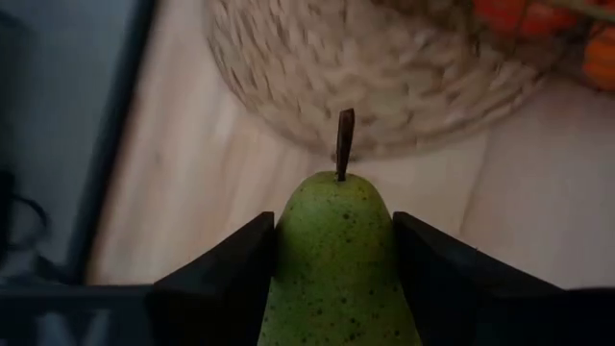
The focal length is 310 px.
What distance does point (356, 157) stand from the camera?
26.9 cm

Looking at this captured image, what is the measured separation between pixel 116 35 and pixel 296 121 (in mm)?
273

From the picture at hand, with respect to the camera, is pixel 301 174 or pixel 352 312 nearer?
pixel 352 312

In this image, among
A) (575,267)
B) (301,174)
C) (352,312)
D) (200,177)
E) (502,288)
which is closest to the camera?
(502,288)

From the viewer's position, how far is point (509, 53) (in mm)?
227

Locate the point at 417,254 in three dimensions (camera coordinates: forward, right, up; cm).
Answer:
(8.5, 3.0, -2.2)

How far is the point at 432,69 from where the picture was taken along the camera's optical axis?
0.805ft

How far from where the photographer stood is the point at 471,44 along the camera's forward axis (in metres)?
0.238

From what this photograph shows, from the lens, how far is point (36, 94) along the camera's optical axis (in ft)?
1.321

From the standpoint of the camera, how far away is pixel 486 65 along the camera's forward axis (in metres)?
0.232

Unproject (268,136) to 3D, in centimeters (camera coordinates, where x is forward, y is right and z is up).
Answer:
(30.7, -4.0, 3.8)

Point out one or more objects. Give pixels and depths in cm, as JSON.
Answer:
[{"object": "stem", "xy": [344, 145], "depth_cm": 10.4}]

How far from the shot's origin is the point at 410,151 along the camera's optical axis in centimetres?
25.5

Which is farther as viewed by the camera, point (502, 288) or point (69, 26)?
point (69, 26)

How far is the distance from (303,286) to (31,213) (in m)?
0.474

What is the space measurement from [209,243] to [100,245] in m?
0.161

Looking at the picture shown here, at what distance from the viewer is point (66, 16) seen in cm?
39.5

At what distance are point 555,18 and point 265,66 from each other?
0.224 metres
